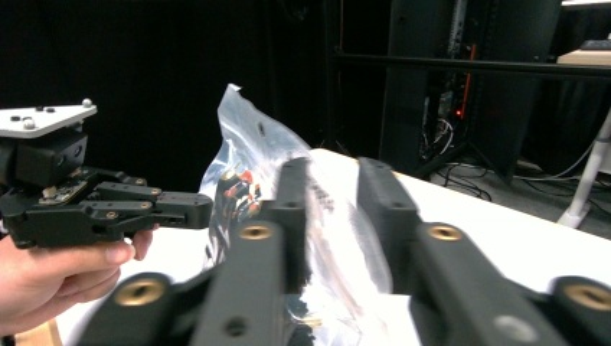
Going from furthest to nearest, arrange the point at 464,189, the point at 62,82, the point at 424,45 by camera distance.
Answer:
the point at 464,189 → the point at 424,45 → the point at 62,82

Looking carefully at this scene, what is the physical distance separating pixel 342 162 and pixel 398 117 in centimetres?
97.3

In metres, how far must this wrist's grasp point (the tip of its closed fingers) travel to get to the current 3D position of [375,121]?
1.438

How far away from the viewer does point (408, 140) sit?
160.3 cm

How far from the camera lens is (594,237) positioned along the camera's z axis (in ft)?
1.261

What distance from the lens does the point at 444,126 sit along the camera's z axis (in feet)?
6.184

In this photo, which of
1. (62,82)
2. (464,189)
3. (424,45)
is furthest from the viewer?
(464,189)

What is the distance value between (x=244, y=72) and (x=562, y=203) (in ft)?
5.473

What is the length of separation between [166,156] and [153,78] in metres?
0.287

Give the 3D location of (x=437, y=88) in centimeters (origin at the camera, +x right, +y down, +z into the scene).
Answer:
(77.2, -49.0, 182.3)

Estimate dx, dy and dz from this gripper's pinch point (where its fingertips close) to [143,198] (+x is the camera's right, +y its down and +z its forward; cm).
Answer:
(-13.0, 1.3, 12.1)

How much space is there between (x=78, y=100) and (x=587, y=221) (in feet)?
6.845

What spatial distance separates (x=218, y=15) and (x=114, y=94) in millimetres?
485

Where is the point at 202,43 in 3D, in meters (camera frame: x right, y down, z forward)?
(-0.389, -0.488, 1.183)

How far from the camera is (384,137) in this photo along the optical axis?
58.68 inches

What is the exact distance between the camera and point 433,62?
1.118m

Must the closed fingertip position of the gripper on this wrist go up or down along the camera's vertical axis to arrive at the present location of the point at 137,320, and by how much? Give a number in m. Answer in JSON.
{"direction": "down", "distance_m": 0.018}

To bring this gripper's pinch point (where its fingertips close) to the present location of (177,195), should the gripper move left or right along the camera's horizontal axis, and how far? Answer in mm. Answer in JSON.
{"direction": "left", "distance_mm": 104}

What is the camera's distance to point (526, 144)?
182.6 centimetres

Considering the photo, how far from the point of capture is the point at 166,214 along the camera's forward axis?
0.225 m

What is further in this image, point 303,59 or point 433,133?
point 433,133

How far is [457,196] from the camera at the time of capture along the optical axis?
0.488 meters

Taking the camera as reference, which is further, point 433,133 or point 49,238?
point 433,133

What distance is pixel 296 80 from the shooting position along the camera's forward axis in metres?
1.538

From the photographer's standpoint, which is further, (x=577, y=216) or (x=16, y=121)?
(x=577, y=216)

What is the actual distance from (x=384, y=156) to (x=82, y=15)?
127.5cm

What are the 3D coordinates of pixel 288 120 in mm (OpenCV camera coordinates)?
(-81, -263, 1578)
